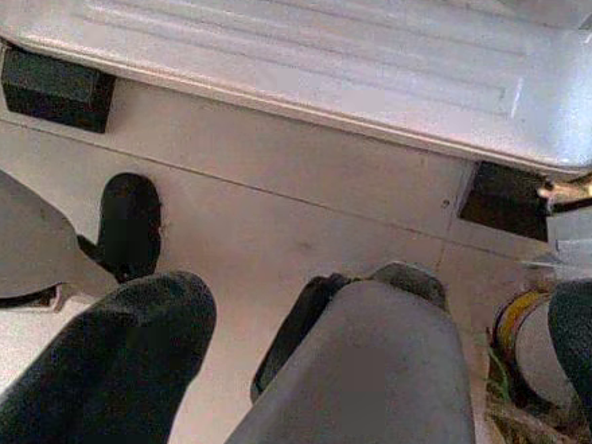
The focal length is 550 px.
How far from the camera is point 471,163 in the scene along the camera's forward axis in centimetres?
57.0

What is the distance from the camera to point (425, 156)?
1.916ft

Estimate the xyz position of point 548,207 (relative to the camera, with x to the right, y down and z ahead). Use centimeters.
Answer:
(24.0, -1.4, 50.0)

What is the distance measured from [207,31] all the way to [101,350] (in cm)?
48.8

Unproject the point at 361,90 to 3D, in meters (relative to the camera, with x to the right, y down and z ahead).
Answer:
(0.059, -0.118, 0.490)

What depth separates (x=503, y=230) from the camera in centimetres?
55.0

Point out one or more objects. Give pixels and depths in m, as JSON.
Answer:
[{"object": "tiled floor", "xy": [316, 201], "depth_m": 0.616}]

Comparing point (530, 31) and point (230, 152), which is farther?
point (230, 152)

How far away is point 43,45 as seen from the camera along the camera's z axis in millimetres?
560

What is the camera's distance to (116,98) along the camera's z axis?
0.649 m

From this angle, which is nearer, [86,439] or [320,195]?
[86,439]

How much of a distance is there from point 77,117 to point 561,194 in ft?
1.718

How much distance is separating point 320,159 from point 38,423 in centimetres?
55.9

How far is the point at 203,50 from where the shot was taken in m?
0.518

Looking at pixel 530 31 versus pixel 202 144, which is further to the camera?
pixel 202 144

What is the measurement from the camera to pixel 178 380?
0.092 meters

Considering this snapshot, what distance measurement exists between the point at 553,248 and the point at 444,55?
0.206 metres

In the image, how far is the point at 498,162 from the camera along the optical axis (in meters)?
0.511
